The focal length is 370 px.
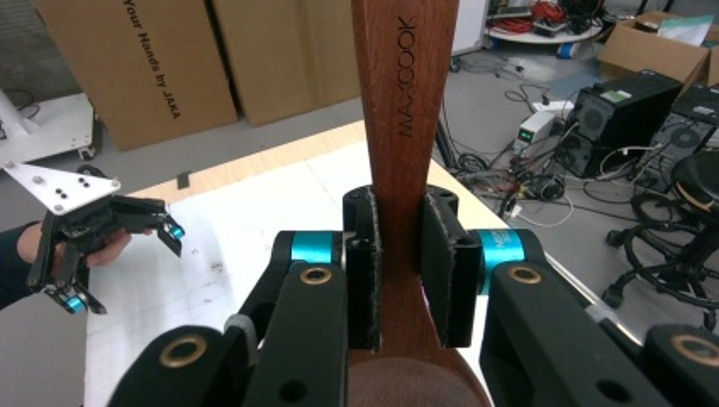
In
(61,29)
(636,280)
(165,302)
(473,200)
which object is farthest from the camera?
(61,29)

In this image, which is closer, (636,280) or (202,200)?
(202,200)

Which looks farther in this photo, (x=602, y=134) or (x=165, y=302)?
(x=602, y=134)

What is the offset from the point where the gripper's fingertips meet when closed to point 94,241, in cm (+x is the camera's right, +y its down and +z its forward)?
(-30.0, 3.6, 29.0)

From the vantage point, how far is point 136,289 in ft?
1.64

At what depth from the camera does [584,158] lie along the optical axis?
1.48 meters

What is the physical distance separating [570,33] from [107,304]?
284.0 cm

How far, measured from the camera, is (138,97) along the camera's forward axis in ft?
5.63

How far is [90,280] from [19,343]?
3.368 feet

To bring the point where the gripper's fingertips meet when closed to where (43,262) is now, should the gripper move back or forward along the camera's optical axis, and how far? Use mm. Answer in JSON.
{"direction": "forward", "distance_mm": 244}

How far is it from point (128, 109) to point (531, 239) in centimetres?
204.3

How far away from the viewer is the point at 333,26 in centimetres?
184.8

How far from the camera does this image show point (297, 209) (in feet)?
1.96

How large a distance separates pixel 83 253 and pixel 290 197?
0.976ft

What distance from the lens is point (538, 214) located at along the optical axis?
56.19 inches

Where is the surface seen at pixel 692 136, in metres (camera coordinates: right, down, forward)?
(1.179, -0.235, 1.295)

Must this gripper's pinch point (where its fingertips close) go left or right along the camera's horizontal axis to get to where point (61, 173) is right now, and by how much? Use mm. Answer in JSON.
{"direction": "left", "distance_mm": 291}

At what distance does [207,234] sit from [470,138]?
1512 millimetres

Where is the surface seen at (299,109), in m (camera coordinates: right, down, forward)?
(-0.331, -0.516, 2.036)

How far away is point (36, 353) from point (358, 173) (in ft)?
4.06

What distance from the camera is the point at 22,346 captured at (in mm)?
1165

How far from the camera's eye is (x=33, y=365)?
1121mm

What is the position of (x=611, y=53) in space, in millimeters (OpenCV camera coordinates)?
(1451, -861, 2105)

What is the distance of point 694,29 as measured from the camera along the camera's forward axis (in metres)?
1.96

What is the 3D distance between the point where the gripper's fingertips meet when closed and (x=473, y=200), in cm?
52.9

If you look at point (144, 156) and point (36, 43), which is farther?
point (36, 43)

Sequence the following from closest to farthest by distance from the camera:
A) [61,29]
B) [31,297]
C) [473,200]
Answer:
[473,200] → [31,297] → [61,29]
